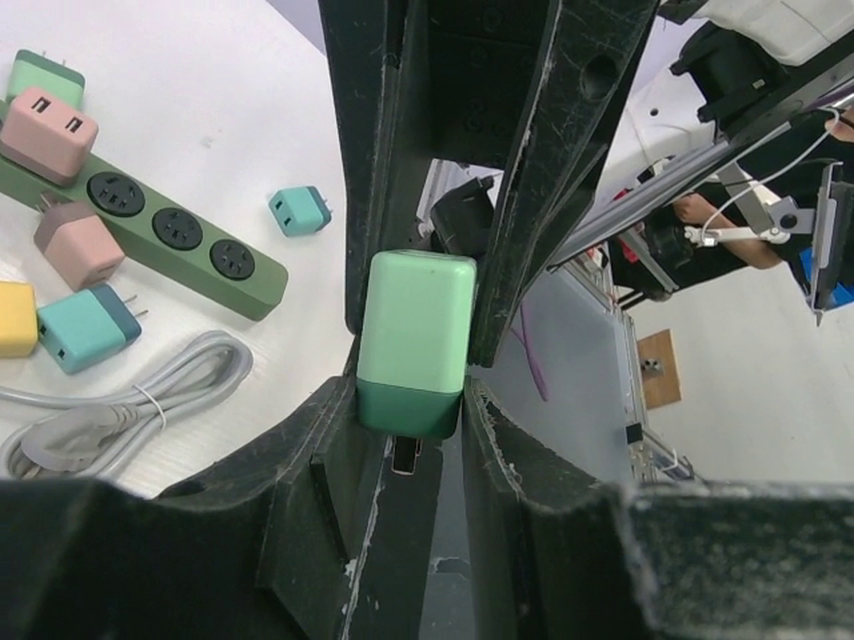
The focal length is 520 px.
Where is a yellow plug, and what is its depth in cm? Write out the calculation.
Location: (19, 327)
Endpoints: (18, 283), (18, 356)
Apparent size = 356 - 283 = 73 px
Real size ≈ 4.3 cm
Depth = focal length * real size / apparent size = 520 * 4.3 / 73 = 30.6 cm
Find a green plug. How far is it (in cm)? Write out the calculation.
Location: (414, 352)
Endpoints: (403, 436), (426, 252)
Apparent size = sqrt((426 - 403)^2 + (436 - 252)^2) = 185 px
Real size ≈ 4.6 cm
Depth = focal length * real size / apparent size = 520 * 4.6 / 185 = 12.9 cm
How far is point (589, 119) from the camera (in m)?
0.121
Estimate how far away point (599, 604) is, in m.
0.033
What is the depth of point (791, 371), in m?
2.408
